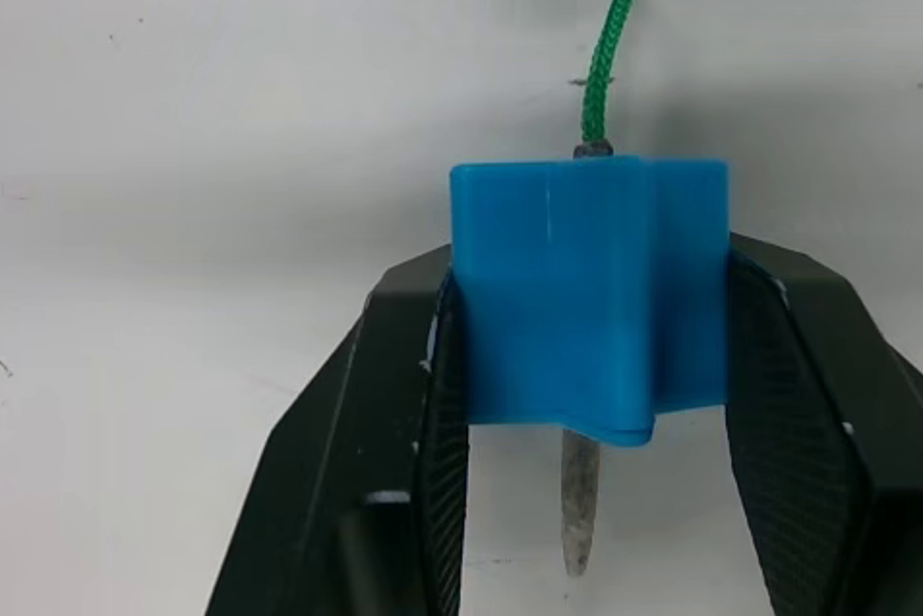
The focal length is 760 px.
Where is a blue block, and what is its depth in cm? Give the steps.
Location: (589, 260)
Opposite edges: (590, 159), (590, 434)
Apparent span = 434 − 159 = 275 px
True span ≈ 2.9 cm
Distance from the camera = focal length × true span ÷ apparent span = 760 × 2.9 ÷ 275 = 8.0 cm
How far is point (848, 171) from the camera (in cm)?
10.6
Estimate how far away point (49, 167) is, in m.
0.112
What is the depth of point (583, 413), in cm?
8.0
